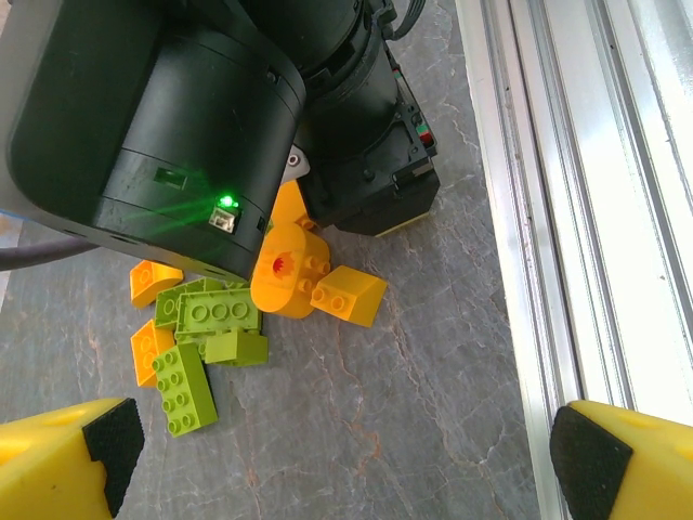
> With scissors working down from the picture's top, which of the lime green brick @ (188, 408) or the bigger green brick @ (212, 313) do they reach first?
The bigger green brick.
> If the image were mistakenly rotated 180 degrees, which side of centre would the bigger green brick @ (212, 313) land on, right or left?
Right.
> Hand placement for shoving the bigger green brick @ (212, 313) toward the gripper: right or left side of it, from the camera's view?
Left.
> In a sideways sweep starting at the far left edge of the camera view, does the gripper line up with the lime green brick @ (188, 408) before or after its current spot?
Before.
